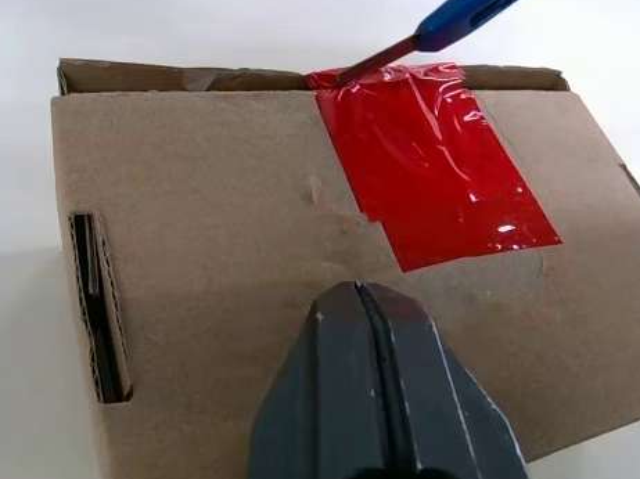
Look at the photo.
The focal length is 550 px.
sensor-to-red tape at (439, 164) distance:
12.7 centimeters
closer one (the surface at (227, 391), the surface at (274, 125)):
the surface at (227, 391)
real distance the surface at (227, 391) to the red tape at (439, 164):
7.1 centimeters
